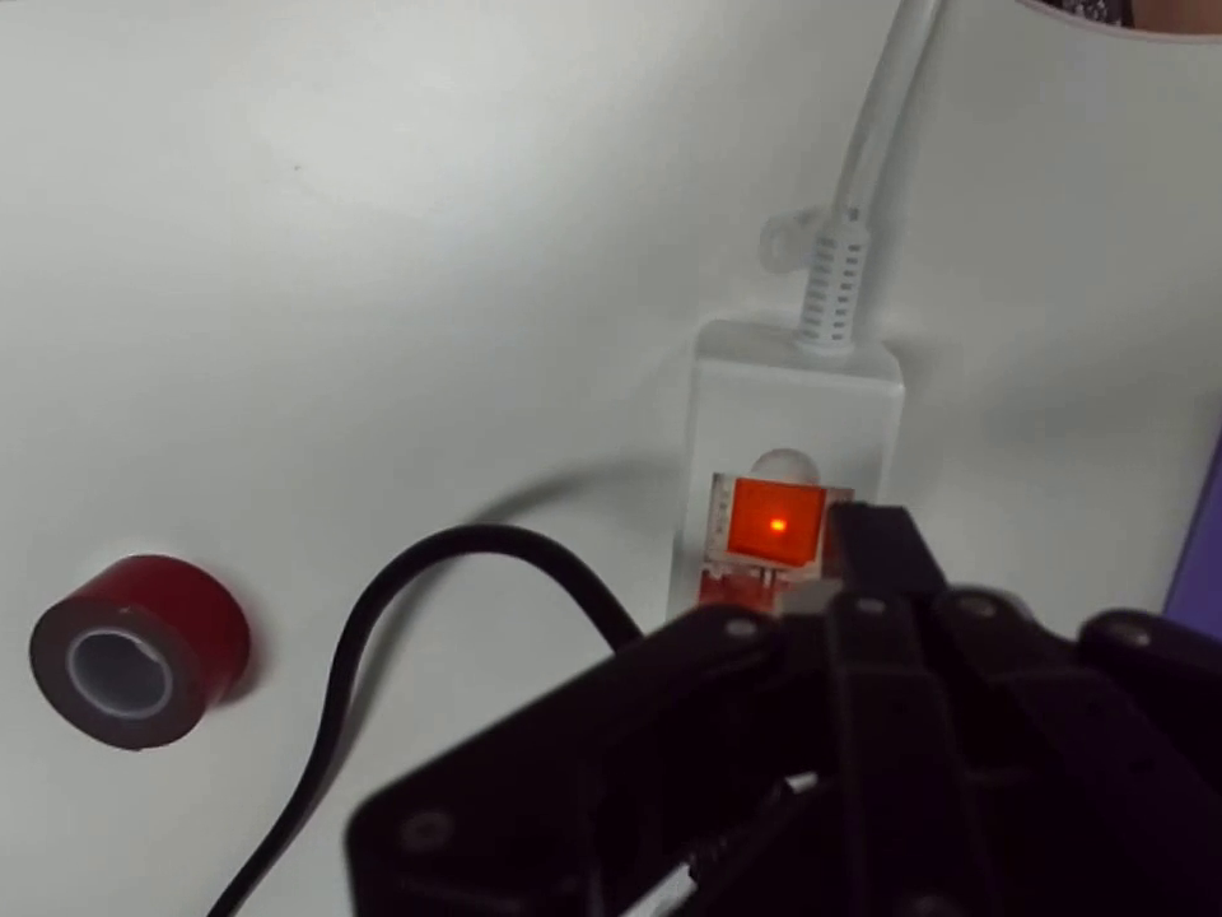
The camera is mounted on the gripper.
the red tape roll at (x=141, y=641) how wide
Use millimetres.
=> 57
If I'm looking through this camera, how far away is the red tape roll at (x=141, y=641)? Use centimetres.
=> 26.1
